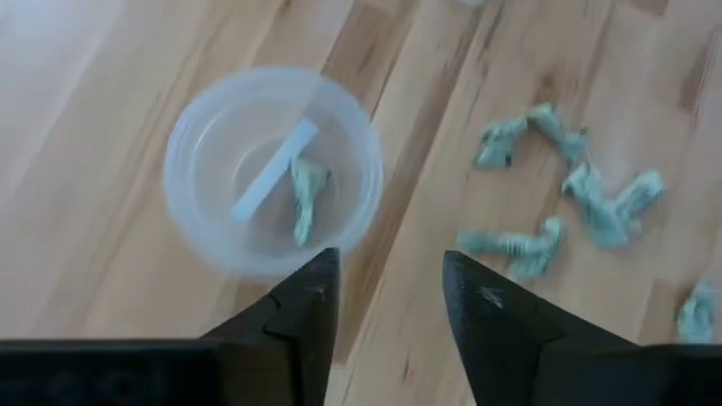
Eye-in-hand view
lateral move to align with the white strip at (x=305, y=131)	Left 4.9 centimetres
gap fingertips the round cup at (x=237, y=122)	17.0 centimetres
forward distance from the fingertips along the gripper's pointing direction to the white strip at (x=305, y=131)	14.3 centimetres
